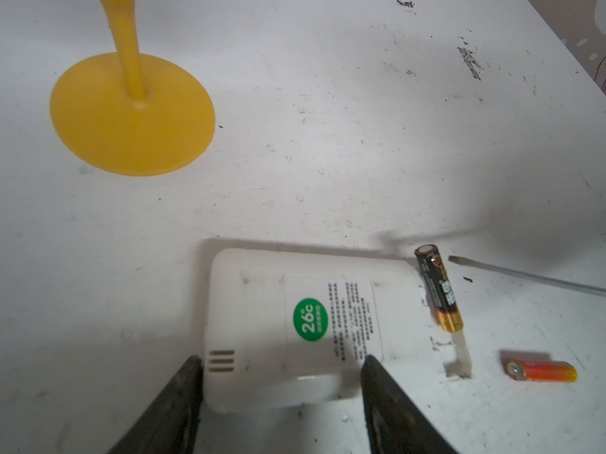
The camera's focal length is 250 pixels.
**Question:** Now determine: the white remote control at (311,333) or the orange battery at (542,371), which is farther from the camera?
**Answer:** The orange battery.

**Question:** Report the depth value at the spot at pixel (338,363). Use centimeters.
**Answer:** 9.9 cm.

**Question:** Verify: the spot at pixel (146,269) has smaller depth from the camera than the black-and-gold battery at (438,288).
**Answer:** Yes.

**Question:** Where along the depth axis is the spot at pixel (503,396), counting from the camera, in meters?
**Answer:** 0.147 m.

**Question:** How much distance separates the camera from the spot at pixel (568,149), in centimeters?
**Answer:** 29.3 cm.

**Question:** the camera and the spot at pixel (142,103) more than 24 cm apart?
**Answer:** No.

